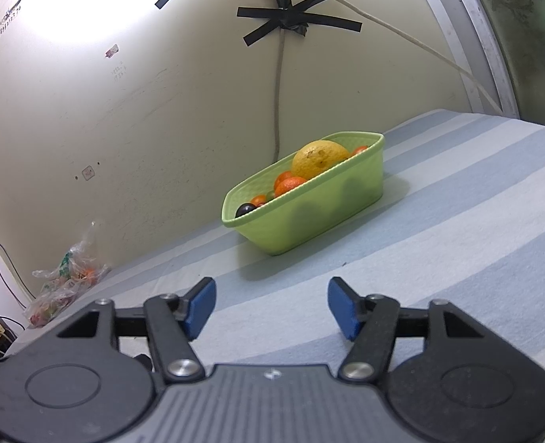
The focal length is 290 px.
Find the wall. Give the pixel, then the depth in m. Write 'skip' for anything that's not in the picture. column 212, row 84, 0.471 meters
large yellow citrus visible? True or false? True.
Give a pixel on the lime-green basket, and its distance along the optical axis in m. Write 'skip' for anything that's not in the picture. column 317, row 216, 0.265 meters
